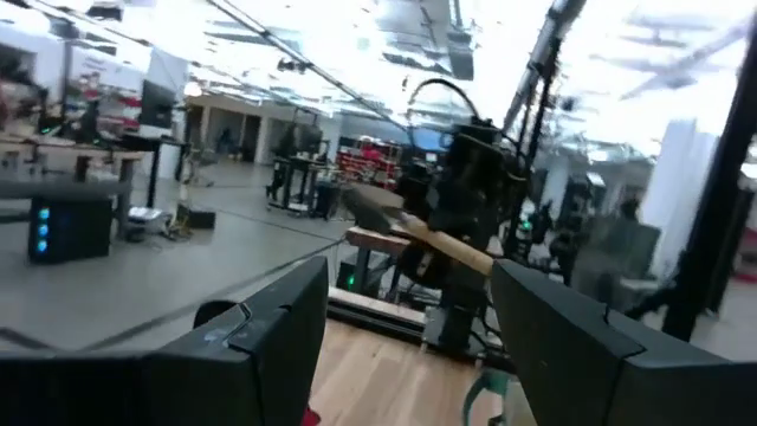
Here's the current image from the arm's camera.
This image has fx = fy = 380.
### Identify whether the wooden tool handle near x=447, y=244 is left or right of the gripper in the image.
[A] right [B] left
A

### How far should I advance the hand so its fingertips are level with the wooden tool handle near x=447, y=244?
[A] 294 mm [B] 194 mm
A

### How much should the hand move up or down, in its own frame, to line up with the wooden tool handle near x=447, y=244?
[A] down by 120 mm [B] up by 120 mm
A

